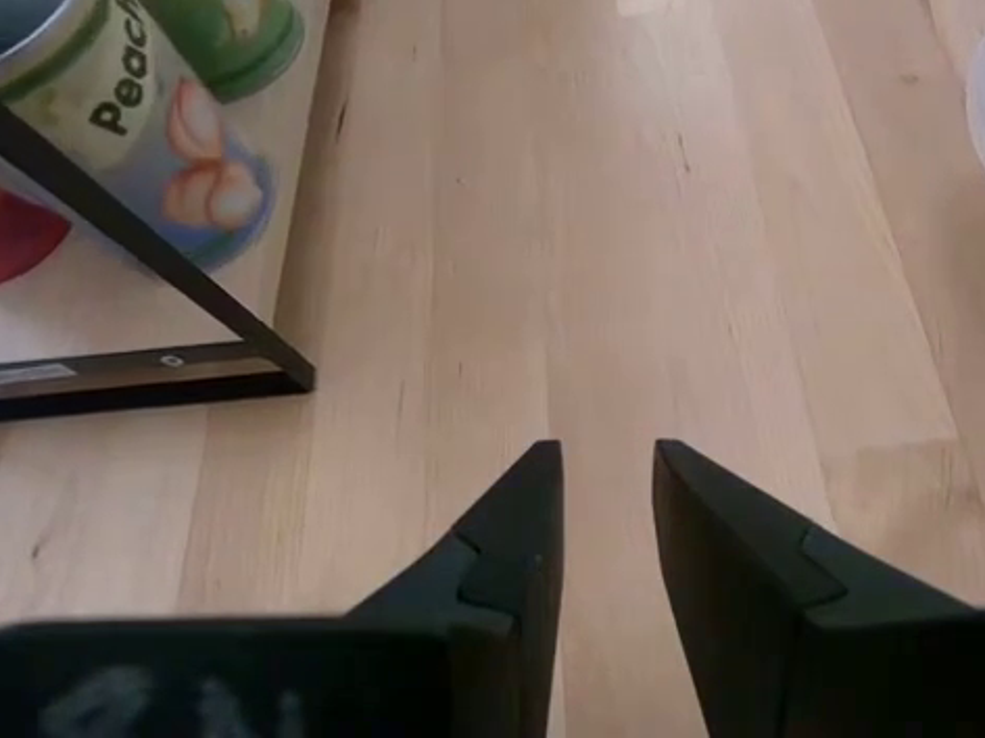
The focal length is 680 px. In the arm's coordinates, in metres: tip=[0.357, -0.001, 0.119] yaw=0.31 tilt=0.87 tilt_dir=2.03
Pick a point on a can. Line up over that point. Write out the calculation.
Can: at (232, 28)
Spot straight below the gripper: (653, 607)
Gap right in the picture ≈ -0.150 m
Gap up in the picture ≈ 0.211 m
Picture right, in the arm's axes = (cos(yaw), sin(yaw)) = (cos(0.31), sin(0.31)) = (0.952, 0.305)
Picture up, in the arm's axes = (-sin(yaw), cos(yaw)) = (-0.305, 0.952)
Move = gap right × picture right + gap up × picture up = -0.150 × (0.952, 0.305) + 0.211 × (-0.305, 0.952) = (-0.207, 0.155) m
New position = tip + move = (0.357, -0.001) + (-0.207, 0.155) = (0.150, 0.154) m
Length of the move = √((-0.207)² + 0.155²) = 0.259 m
Lined up before moving (within 0.02 m)? 0.259 ≥ 0.02, so no
